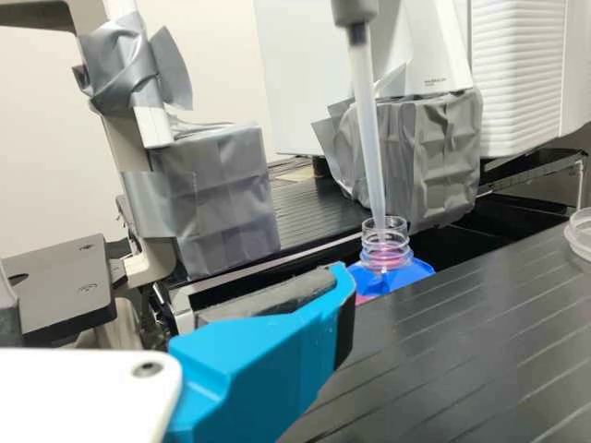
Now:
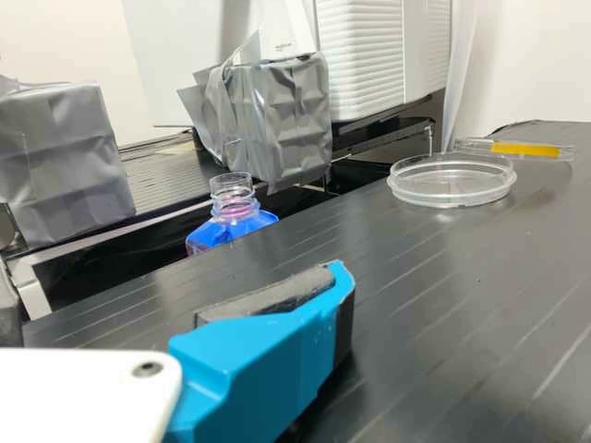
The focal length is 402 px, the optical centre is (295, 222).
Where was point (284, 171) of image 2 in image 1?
[427, 211]
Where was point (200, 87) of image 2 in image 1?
[334, 119]
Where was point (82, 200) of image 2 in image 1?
[236, 236]
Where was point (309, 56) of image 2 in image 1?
[464, 91]
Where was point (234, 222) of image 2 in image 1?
[384, 270]
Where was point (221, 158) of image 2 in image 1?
[351, 191]
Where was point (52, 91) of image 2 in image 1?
[221, 134]
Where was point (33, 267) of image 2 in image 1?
[189, 296]
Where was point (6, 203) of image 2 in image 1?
[175, 237]
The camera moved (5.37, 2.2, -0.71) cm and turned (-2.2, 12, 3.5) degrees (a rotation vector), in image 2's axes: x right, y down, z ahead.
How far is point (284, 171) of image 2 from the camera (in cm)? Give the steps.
Match in image 1: (427, 211)
Lens distortion: small
Corrected for the turn = (427, 211) rotated by (2.2, -12, -3.5) degrees = (337, 191)
Disparity in x = 337 - 284 = 53 px
Pixels from centre = 337 - 295 = 42 px
Depth = (focal length * move right - pixels from centre * move ahead) / disparity = (402 * 5.37 - 42 * (-0.71)) / 53 = (2158.74 - (-29.82)) / 53 = 2188.56 / 53 = 41.3 cm
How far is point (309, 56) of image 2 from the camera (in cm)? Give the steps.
Match in image 1: (464, 91)
Lens distortion: small
Corrected for the turn = (464, 91) rotated by (2.2, -12, -3.5) degrees = (365, 75)
Disparity in x = 365 - 309 = 56 px
Pixels from centre = 365 - 295 = 70 px
Depth = (focal length * move right - pixels from centre * move ahead) / disparity = (402 * 5.37 - 70 * (-0.71)) / 56 = (2158.74 - (-49.7)) / 56 = 2208.44 / 56 = 39.4 cm
